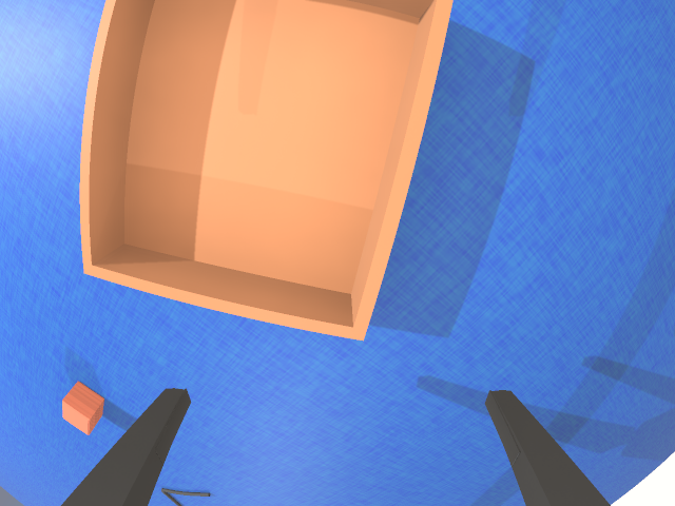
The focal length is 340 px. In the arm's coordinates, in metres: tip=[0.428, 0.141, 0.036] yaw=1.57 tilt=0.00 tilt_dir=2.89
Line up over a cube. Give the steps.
Cube: pixel (82, 407)
Where the gripper would land: (338, 305)
Gap right in the image ≈ -0.195 m
Gap up in the image ≈ -0.092 m
Image right, in the arm's axes = (cos(yaw), sin(yaw)) = (cos(1.57), sin(1.57)) = (0.001, 1.000)
Image up, in the arm's axes = (-sin(yaw), cos(yaw)) = (-1.000, 0.001)
Move = gap right * image right + gap up * image up = -0.195 * (0.001, 1.000) + (-0.092) * (-1.000, 0.001) = (0.092, -0.195) m
Target = tip + move = (0.428, 0.141) + (0.092, -0.195) = (0.520, -0.054) m
Distance to move = sqrt(0.092^2 + (-0.195)^2) = 0.216 m
Lined up before the move (within 0.02 m)? 0.216 >= 0.02, so no
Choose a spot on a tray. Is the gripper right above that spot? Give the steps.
Tray: pixel (255, 151)
Where the gripper would land: (338, 305)
Gap right in the image ≈ -0.038 m
Gap up in the image ≈ 0.079 m
Image right, in the arm's axes = (cos(yaw), sin(yaw)) = (cos(1.57), sin(1.57)) = (0.001, 1.000)
Image up, in the arm's axes = (-sin(yaw), cos(yaw)) = (-1.000, 0.001)
Move = gap right * image right + gap up * image up = -0.038 * (0.001, 1.000) + 0.079 * (-1.000, 0.001) = (-0.079, -0.038) m
Target = tip + move = (0.428, 0.141) + (-0.079, -0.038) = (0.349, 0.103) m
Distance to move = sqrt((-0.079)^2 + (-0.038)^2) = 0.088 m
Lined up (within 0.02 m)? 0.088 >= 0.02, so no
